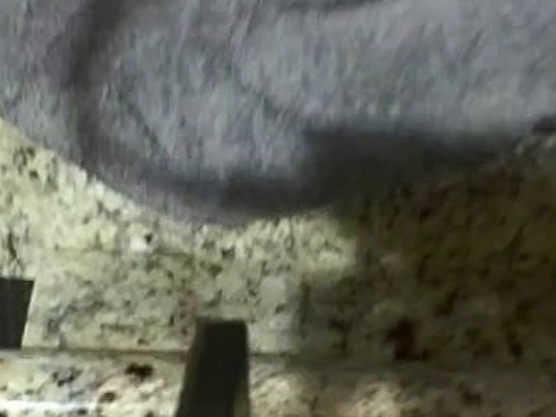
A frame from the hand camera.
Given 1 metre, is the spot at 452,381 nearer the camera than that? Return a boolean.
True
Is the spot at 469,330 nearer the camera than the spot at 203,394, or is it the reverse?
The spot at 203,394
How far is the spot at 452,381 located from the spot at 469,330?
About 0.055 metres
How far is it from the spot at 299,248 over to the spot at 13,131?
About 0.146 metres
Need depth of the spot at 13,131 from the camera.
About 0.463 metres
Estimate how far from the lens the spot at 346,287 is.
About 0.495 metres
